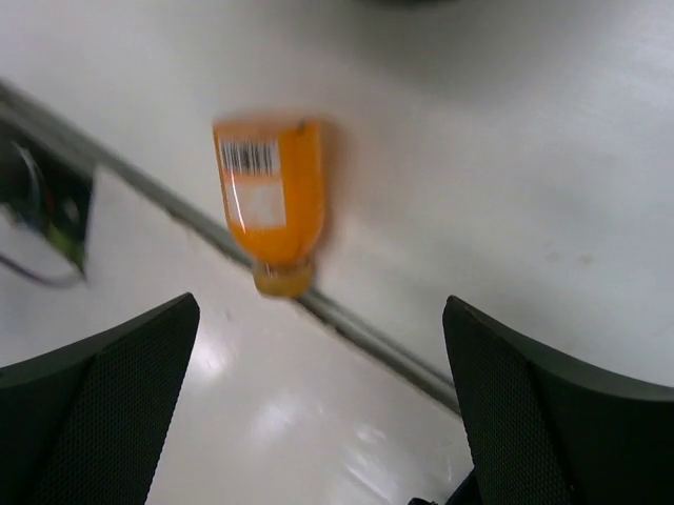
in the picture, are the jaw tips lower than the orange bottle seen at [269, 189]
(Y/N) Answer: Y
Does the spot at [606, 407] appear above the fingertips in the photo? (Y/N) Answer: N
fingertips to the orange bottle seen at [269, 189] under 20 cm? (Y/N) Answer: Y
